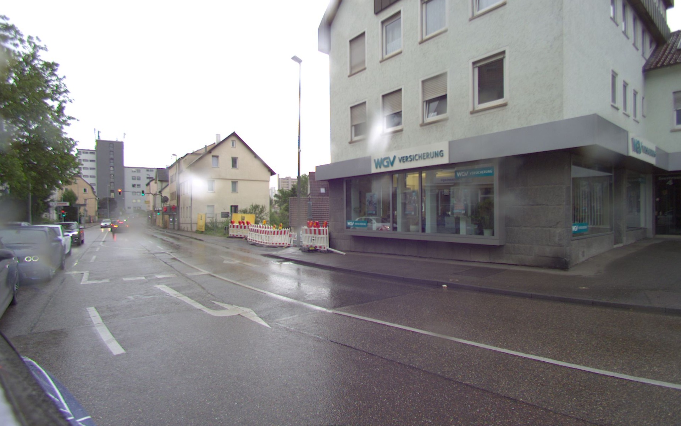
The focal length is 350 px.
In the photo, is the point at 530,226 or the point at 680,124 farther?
the point at 680,124

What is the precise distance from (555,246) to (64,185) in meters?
33.7

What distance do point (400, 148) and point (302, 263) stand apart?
5.42m

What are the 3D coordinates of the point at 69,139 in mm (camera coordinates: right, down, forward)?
(-18042, -4737, 23996)

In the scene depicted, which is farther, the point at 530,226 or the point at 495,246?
the point at 495,246

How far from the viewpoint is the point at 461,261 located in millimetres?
10984

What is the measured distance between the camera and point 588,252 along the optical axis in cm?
952

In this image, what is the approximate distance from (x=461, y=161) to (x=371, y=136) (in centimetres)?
464

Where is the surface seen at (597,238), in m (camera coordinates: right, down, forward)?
(7.49, 0.73, 10.11)

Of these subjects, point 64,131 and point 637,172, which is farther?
point 64,131

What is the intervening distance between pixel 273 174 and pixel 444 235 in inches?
1447

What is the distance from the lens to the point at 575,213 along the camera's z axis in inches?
347

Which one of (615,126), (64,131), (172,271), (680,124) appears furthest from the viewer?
(64,131)

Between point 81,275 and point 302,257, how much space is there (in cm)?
715

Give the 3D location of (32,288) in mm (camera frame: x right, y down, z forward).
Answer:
(-7203, 1776, 8419)

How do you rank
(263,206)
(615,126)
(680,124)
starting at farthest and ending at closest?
(263,206), (680,124), (615,126)

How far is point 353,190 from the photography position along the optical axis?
1500 cm

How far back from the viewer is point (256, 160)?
146 ft

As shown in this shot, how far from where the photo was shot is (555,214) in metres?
8.90

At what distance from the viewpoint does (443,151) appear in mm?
10720

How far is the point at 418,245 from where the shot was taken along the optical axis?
12.3 m

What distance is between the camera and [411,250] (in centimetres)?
1255

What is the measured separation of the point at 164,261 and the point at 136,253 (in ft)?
16.1
